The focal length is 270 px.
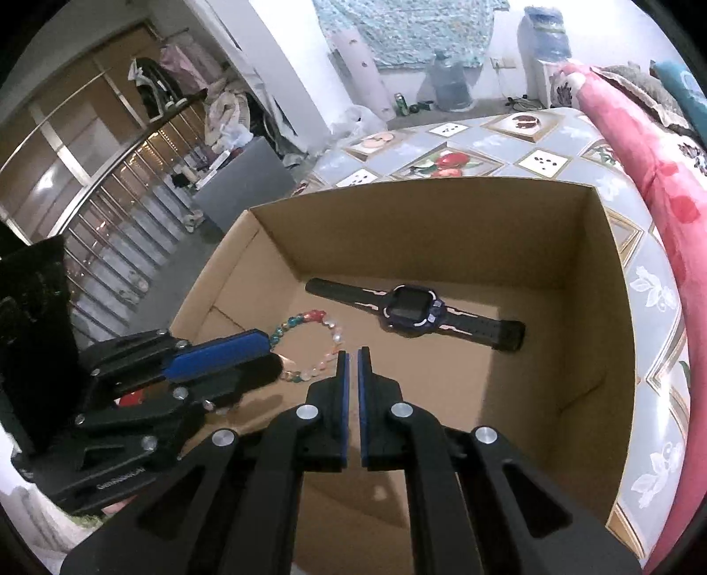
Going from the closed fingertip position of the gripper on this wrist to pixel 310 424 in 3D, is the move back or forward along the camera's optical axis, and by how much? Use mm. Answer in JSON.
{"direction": "back", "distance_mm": 56}

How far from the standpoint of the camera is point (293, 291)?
325 millimetres

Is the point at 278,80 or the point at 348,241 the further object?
the point at 278,80

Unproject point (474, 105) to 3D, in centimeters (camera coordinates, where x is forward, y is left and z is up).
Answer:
(143.5, -88.1, 132.6)

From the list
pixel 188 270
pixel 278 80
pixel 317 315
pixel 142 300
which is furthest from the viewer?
pixel 142 300

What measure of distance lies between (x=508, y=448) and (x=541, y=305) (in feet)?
0.580

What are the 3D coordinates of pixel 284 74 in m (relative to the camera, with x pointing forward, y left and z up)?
(1.300, 0.422, 1.403)

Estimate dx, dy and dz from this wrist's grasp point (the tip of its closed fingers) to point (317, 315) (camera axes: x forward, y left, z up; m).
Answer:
(0.153, 0.035, 0.013)

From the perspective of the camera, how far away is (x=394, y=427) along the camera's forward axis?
0.249ft

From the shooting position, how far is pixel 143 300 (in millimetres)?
1881

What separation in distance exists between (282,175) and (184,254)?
1.087 m

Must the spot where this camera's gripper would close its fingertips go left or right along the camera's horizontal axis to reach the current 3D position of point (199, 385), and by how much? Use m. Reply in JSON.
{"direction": "left", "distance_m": 0.066}

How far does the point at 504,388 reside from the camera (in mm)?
170

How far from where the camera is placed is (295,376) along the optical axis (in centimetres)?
25.5

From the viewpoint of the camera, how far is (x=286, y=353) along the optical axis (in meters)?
0.278

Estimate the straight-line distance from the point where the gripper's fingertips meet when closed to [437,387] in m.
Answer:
0.101

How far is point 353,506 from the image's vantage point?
16.5 centimetres

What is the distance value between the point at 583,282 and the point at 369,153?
0.436 m

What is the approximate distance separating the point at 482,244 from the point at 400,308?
9.0 centimetres

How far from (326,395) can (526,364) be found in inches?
6.46

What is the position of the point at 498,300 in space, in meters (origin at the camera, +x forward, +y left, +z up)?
(0.209, -0.127, -0.006)

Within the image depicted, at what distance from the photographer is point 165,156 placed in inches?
73.62

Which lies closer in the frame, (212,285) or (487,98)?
(212,285)

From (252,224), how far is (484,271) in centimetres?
22.9

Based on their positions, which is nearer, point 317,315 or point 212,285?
point 212,285

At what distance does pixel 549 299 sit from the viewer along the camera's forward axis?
0.184 m

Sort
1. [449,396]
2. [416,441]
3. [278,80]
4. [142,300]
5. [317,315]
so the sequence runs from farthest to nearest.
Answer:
1. [142,300]
2. [278,80]
3. [317,315]
4. [449,396]
5. [416,441]
